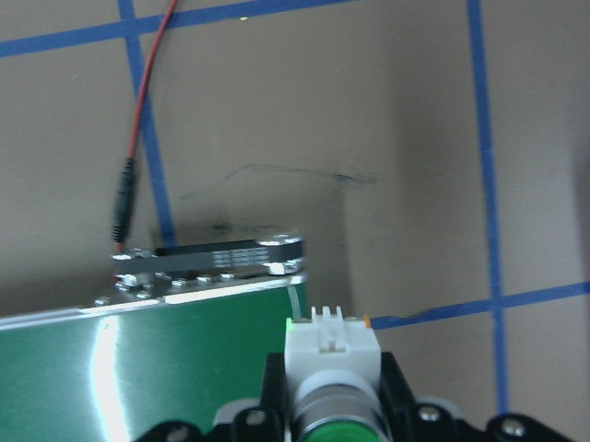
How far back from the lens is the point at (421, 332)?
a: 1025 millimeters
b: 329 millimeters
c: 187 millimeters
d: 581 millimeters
b: 329 millimeters
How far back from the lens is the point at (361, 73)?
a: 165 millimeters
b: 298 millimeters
b: 298 millimeters
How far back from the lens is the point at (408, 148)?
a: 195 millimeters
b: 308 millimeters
b: 308 millimeters
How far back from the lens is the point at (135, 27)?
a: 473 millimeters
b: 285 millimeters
b: 285 millimeters
